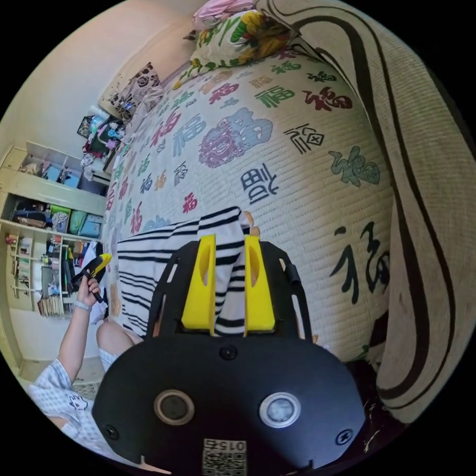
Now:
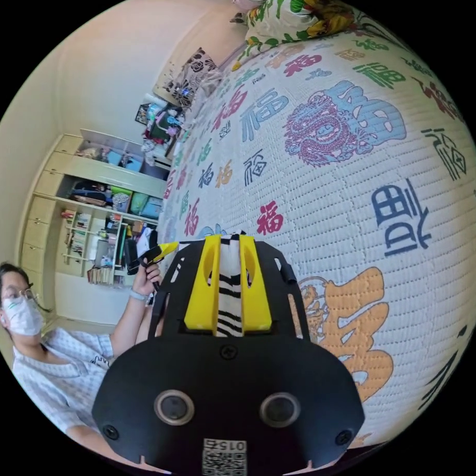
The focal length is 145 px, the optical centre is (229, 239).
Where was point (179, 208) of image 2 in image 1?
[124, 215]
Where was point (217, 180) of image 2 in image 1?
[155, 186]
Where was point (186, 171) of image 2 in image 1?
[127, 182]
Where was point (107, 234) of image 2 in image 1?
[50, 259]
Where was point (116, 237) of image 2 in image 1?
[58, 261]
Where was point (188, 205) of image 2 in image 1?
[132, 209]
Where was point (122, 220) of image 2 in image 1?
[63, 241]
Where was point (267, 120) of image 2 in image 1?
[190, 140]
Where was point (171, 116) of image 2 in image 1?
[112, 129]
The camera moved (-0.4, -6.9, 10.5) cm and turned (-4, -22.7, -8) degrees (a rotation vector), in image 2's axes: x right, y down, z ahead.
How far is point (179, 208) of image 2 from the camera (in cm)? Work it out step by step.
In image 1: (124, 215)
Lens distortion: too large to triangulate
Depth ≈ 49.9 cm
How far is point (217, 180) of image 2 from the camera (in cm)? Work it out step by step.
In image 1: (155, 186)
Lens distortion: too large to triangulate
Depth ≈ 29.9 cm
